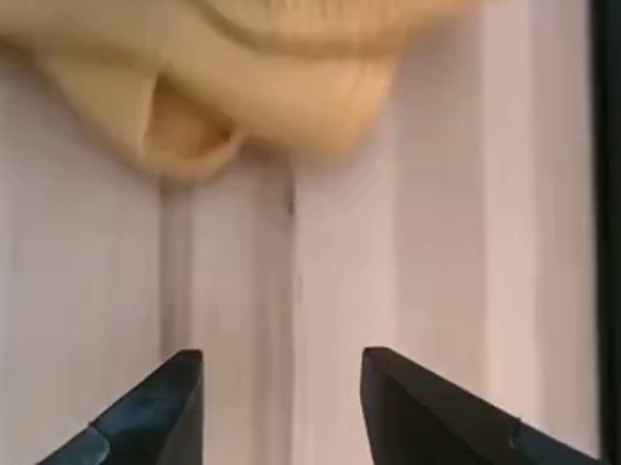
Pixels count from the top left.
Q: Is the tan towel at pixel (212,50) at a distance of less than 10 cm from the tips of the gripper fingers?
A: no
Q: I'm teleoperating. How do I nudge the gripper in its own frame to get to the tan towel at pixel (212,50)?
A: 1.7 cm to the left / 5.9 cm up / 15.5 cm forward
